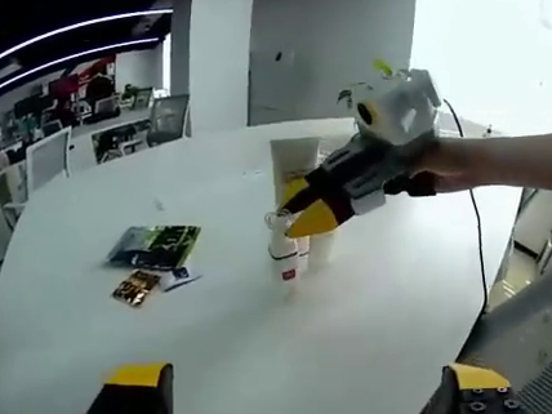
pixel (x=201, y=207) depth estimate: 556 mm
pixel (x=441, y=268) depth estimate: 370 mm
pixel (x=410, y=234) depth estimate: 462 mm
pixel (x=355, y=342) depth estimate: 266 mm
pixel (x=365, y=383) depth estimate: 219 mm
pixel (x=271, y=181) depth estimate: 667 mm
